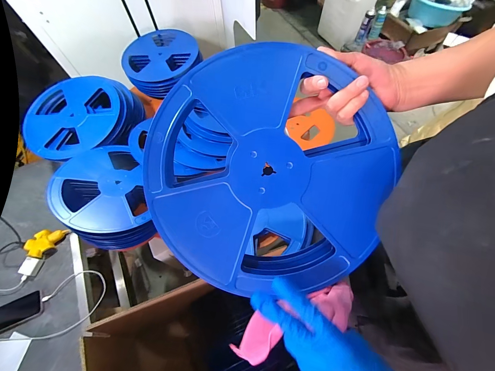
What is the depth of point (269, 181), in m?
0.295
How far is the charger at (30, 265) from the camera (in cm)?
77.1
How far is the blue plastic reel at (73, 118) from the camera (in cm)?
81.4
